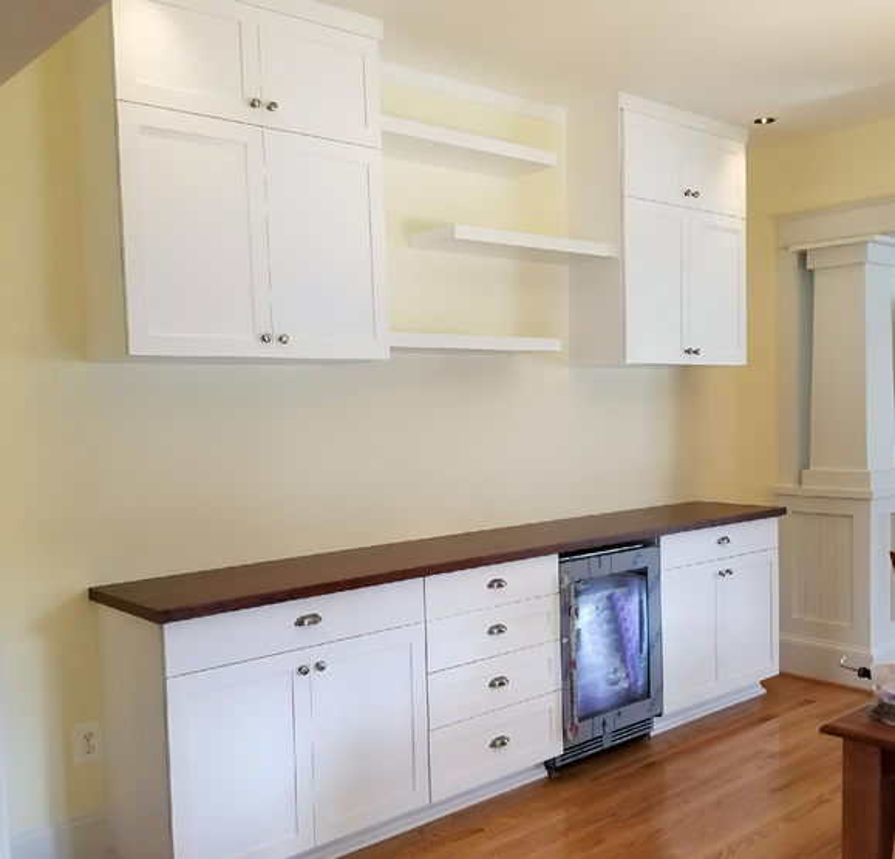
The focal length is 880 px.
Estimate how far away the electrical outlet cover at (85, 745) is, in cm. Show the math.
Opposite edges: (87, 722), (87, 762)
Physical size ~ 11.9 cm
Size in pixels = 762 - 722 = 40 px
Distance = focal length * physical size / size in pixels = 880 * 11.9 / 40 = 261.8 cm
